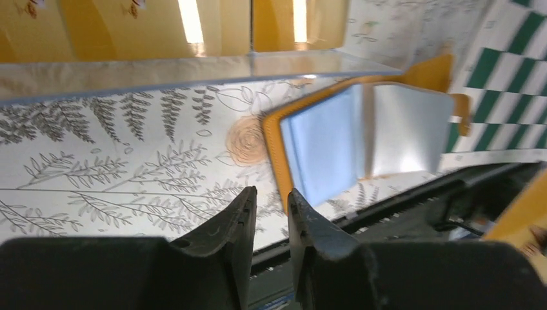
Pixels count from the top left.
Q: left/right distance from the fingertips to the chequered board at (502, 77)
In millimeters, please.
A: 240 millimeters right
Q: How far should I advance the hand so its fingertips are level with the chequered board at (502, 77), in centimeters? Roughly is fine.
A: 17 centimeters
